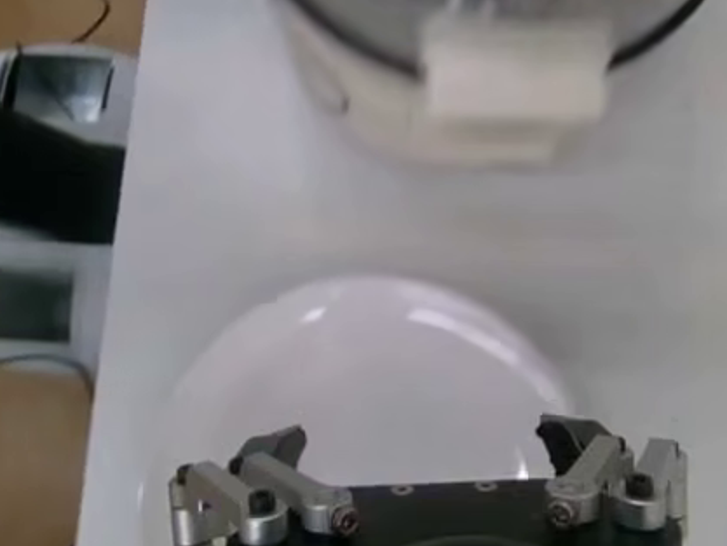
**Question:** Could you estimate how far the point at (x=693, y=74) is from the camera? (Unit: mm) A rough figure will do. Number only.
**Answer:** 472

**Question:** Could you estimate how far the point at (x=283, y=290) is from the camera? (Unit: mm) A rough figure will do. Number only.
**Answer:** 439

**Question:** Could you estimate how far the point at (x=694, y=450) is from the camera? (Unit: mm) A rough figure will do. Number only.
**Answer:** 414

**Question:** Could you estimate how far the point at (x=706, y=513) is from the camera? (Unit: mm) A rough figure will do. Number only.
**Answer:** 404

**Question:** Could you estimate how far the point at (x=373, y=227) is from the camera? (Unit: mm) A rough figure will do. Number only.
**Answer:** 449

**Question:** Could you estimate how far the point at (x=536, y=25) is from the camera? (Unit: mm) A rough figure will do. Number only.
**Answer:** 260

